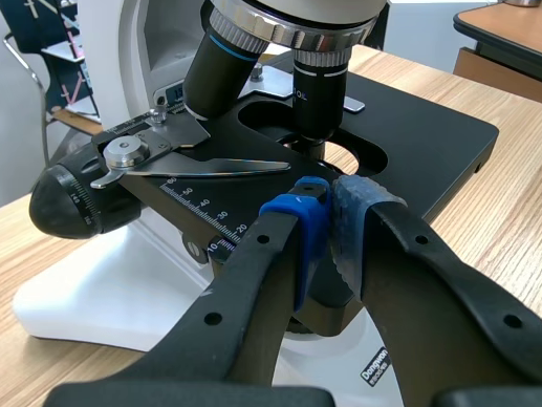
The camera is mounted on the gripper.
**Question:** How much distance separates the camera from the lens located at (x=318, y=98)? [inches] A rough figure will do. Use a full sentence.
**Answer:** In this image, the depth of the lens located at (x=318, y=98) is roughly 7 inches.

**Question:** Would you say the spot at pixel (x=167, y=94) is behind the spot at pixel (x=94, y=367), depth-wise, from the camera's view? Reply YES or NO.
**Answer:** NO

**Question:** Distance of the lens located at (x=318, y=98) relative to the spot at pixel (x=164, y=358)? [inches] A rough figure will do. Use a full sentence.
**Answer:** Taking depth into account, the spot at pixel (x=164, y=358) and the lens located at (x=318, y=98) are 5 inches apart.

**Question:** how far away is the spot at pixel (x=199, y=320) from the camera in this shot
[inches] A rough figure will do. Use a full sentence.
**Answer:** The spot at pixel (x=199, y=320) lies at roughly 3 inches from the camera.

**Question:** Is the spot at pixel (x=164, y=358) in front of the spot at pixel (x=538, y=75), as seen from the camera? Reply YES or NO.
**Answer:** YES

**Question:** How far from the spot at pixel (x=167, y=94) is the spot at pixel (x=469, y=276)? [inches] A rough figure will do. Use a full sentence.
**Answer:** The estimated distance from the spot at pixel (x=167, y=94) to the spot at pixel (x=469, y=276) is 8 inches.

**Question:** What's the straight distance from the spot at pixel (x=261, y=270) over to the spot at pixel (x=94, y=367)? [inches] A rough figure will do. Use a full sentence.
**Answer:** The actual distance between the spot at pixel (x=261, y=270) and the spot at pixel (x=94, y=367) is close to 11 inches.

